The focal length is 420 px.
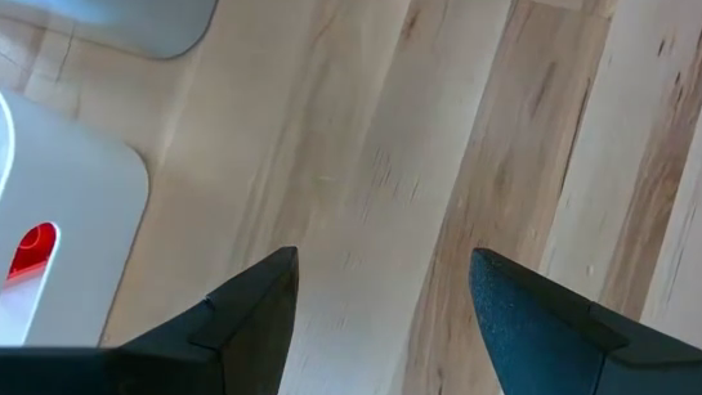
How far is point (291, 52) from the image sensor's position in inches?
7.76

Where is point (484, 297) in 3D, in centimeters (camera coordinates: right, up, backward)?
(3.1, -2.4, -9.8)

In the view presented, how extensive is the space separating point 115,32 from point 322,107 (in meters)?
0.094

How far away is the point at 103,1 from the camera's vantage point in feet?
0.487

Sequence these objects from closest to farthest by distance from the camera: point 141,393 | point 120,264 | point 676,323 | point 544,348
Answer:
point 141,393
point 544,348
point 676,323
point 120,264

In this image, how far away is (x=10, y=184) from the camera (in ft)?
0.398

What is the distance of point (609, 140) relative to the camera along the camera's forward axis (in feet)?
0.574

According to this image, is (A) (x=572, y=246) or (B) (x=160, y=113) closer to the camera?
(A) (x=572, y=246)

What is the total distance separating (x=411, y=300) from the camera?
18.0 cm

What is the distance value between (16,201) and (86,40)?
125 mm

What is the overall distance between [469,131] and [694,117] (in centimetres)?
9.2

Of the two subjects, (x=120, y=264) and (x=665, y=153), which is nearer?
(x=665, y=153)

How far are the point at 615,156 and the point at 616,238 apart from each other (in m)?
0.035

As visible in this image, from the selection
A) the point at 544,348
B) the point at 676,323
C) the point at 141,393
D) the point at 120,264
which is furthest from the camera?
the point at 120,264

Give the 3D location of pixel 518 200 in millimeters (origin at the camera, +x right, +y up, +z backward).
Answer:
(72, -1, -178)

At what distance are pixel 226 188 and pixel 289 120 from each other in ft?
0.142

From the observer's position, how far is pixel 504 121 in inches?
7.14

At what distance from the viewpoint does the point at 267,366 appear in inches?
3.10

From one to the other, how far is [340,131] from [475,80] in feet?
0.212

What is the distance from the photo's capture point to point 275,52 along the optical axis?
198 mm

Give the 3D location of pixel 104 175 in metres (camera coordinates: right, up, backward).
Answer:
(-0.097, 0.009, -0.164)

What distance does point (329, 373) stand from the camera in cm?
18.2
